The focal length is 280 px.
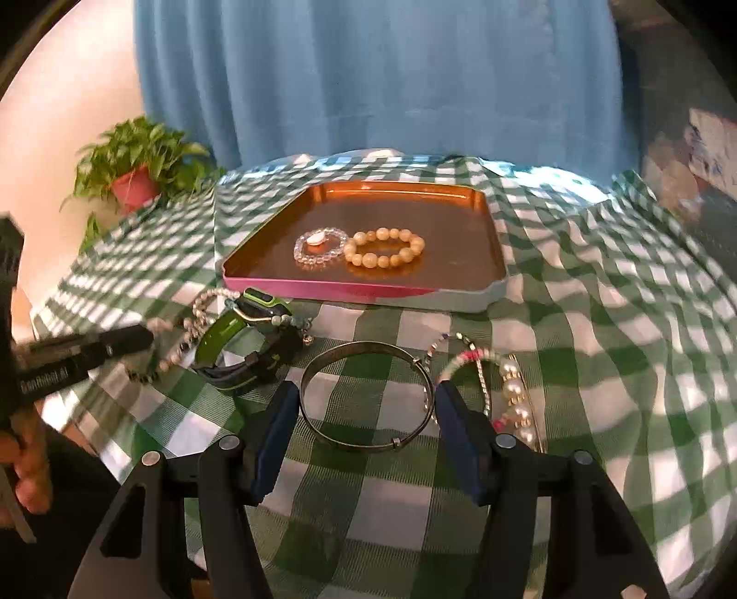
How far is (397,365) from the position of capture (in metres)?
0.161

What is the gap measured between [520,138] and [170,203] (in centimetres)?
83.6

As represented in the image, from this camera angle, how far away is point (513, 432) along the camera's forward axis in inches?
4.60

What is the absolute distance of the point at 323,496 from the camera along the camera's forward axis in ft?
0.354

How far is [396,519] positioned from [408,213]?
0.311 meters

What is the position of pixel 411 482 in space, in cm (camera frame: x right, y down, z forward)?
(2.0, 7.6, 11.0)

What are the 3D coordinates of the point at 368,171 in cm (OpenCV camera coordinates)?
(0.3, -26.4, 48.3)

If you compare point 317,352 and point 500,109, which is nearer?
point 317,352

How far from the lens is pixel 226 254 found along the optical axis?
289 millimetres

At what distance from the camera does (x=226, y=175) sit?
618mm

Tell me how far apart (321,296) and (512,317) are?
13.8 cm

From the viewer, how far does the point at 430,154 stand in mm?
479

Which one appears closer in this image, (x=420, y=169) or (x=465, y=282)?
(x=465, y=282)

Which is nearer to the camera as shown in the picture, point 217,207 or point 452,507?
point 452,507

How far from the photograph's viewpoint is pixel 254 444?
74 mm

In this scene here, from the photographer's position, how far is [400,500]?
4.11 inches
